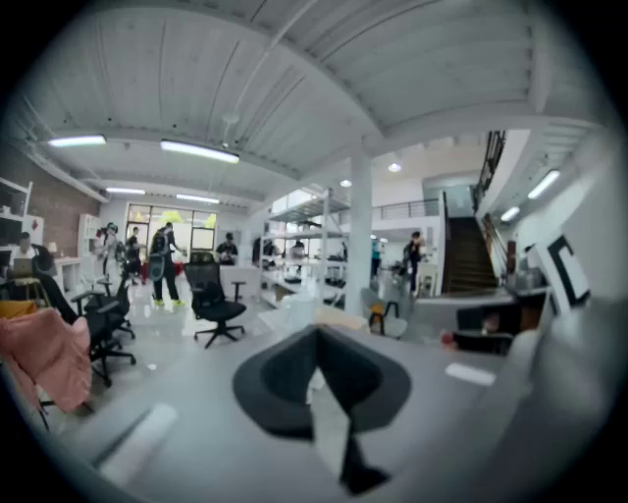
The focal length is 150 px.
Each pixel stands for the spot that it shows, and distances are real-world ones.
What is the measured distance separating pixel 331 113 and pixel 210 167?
2743 millimetres

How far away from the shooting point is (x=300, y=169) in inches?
114.06

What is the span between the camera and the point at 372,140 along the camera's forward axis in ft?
5.685

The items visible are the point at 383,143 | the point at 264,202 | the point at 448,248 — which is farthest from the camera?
the point at 264,202

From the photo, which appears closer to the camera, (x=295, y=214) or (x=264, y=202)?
(x=295, y=214)

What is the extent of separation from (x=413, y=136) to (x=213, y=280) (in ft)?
10.476

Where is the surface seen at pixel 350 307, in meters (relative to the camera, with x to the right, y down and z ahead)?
(0.476, 0.767, 1.890)

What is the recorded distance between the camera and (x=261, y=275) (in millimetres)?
2939

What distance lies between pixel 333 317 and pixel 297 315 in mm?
469

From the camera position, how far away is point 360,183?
1873 mm

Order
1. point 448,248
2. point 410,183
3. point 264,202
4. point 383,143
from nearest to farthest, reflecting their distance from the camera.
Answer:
point 383,143 < point 448,248 < point 264,202 < point 410,183

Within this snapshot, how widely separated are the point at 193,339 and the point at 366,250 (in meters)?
2.499

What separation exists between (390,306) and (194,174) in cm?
468.0

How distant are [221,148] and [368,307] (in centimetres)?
320.3

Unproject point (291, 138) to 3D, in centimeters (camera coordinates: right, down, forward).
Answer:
(-36.2, -174.1, 193.4)

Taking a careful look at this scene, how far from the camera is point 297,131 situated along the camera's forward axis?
5.854 ft

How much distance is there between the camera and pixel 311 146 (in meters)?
2.151

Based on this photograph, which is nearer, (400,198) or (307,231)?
(307,231)

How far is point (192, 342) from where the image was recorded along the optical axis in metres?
1.309

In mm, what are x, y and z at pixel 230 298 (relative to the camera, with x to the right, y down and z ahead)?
(-1914, 1056, 2968)

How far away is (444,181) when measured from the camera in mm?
5542

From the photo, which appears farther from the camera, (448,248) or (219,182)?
(219,182)

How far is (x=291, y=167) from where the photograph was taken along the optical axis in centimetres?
281.5
